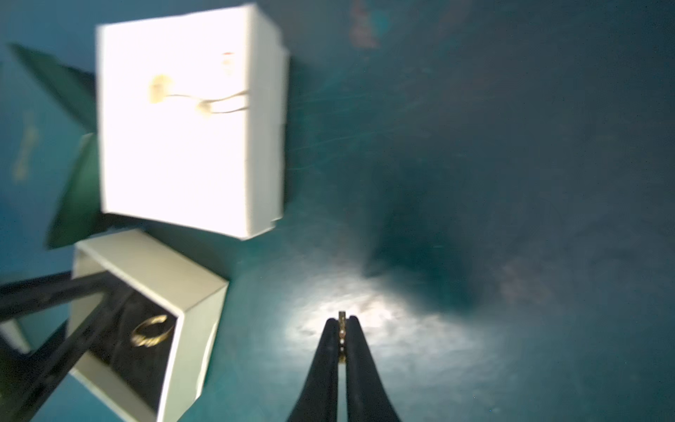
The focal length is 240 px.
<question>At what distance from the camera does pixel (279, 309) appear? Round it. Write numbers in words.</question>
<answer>six inches</answer>
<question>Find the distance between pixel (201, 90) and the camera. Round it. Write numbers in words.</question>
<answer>four inches</answer>
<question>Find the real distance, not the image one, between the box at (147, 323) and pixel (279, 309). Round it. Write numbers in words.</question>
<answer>three inches</answer>
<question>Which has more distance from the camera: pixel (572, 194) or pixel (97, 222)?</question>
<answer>pixel (97, 222)</answer>
